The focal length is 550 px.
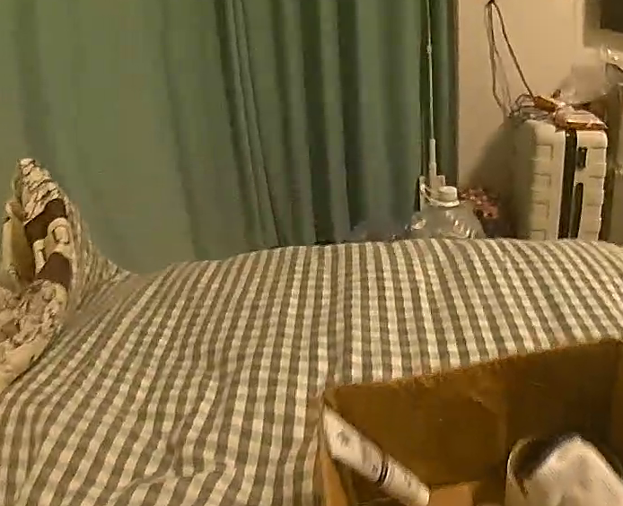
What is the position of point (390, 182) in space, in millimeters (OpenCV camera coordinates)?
(332, -312, 2397)

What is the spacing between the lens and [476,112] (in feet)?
7.160

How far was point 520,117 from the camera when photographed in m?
1.955

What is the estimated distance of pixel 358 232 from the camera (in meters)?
2.411

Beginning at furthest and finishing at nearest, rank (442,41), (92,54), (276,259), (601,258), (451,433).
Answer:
1. (442,41)
2. (92,54)
3. (276,259)
4. (601,258)
5. (451,433)

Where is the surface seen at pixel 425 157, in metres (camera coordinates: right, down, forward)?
(0.475, -0.423, 2.341)

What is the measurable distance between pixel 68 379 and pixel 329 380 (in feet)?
0.846

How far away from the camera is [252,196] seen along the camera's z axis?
242.0 cm

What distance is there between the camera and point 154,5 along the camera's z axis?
1565 millimetres

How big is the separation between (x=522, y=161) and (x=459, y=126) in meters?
0.373

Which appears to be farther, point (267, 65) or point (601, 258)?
point (267, 65)

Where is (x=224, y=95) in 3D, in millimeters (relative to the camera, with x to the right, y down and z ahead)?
(-380, -675, 2274)

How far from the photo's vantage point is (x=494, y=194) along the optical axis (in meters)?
2.264

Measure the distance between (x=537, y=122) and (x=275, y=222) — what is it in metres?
1.215

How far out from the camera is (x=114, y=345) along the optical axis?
58.4cm

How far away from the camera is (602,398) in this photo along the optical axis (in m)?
0.353

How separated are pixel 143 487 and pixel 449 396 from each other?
9.39 inches

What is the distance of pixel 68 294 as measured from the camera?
22.79 inches

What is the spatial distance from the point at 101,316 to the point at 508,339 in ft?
1.598

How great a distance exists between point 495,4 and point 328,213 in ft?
3.779

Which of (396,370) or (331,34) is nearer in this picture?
(396,370)

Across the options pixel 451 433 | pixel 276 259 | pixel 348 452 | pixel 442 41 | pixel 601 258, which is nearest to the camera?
pixel 348 452

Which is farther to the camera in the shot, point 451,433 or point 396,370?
point 396,370
